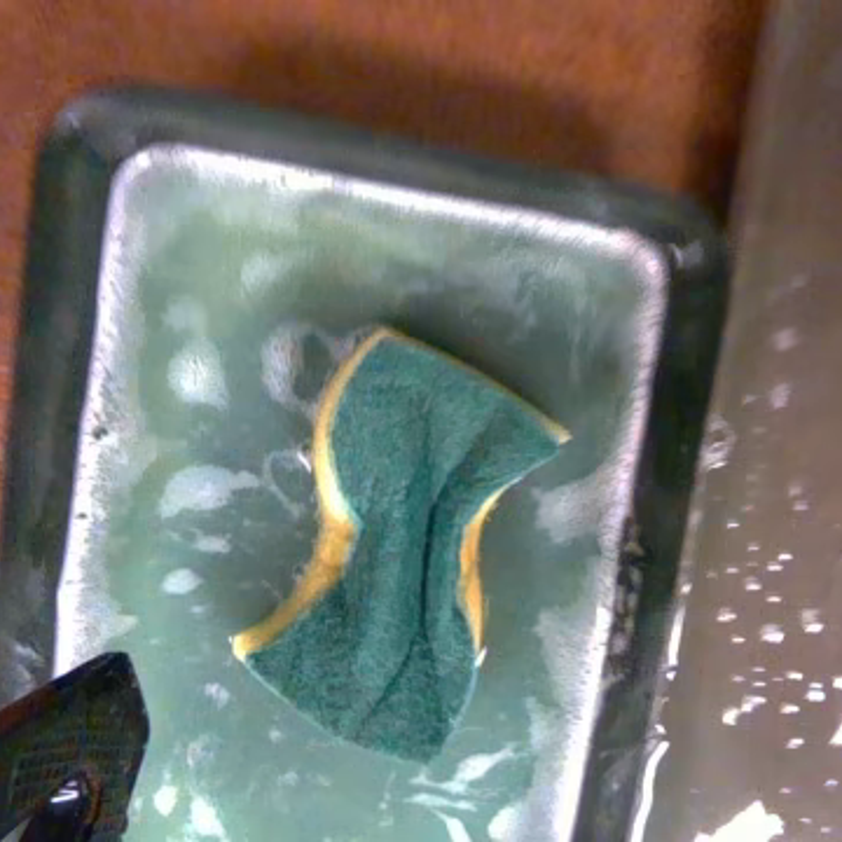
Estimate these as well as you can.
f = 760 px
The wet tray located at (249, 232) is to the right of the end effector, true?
no
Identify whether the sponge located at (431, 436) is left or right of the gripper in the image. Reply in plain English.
Left, no doubt.
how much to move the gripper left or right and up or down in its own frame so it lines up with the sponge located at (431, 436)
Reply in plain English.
To line the gripper up with the sponge located at (431, 436) in its own frame, it should move 2.7 centimeters to the left and 2.9 centimeters down.
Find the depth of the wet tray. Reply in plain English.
23.1 centimeters, roughly.
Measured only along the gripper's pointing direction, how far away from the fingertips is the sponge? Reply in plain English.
Approx. 12.7 centimeters.
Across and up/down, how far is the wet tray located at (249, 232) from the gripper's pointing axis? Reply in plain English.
Go 8.4 centimeters to the left and 2.3 centimeters up.
